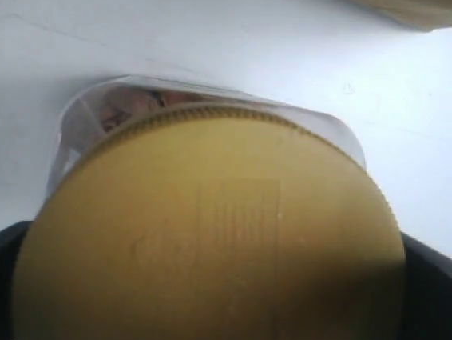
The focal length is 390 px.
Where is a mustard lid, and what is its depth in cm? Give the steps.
Position in the image: (208, 226)
Endpoints: (24, 240), (400, 240)
Size in the image = 400 - 24 = 376 px
Physical size ≈ 7.6 cm
Depth = focal length × physical size / size in the image = 390 × 7.6 / 376 = 7.9 cm
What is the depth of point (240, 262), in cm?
7.9
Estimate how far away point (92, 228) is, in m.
0.08
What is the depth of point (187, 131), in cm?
7.5
